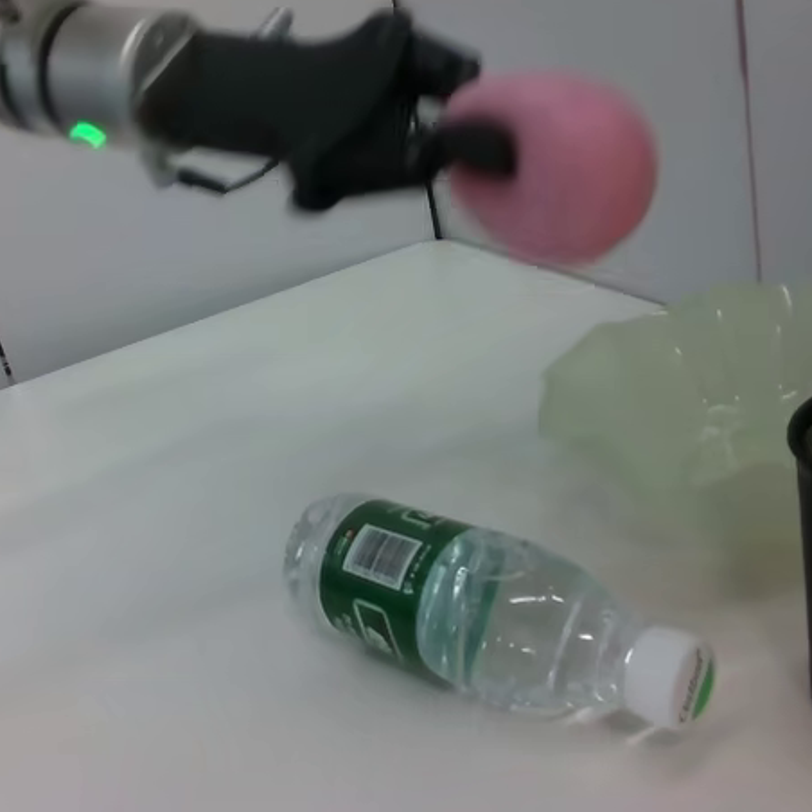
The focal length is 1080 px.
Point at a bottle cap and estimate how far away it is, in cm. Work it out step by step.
Pixel: (669, 690)
Edges: (661, 725), (677, 632)
Apparent size = sqrt((677 - 661)^2 + (725 - 632)^2) = 94 px
True size: about 3.1 cm
Depth = focal length * true size / apparent size = 1080 * 3.1 / 94 = 35.6 cm
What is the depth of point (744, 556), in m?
0.47
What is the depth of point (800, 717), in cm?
38.2
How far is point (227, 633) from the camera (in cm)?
51.0
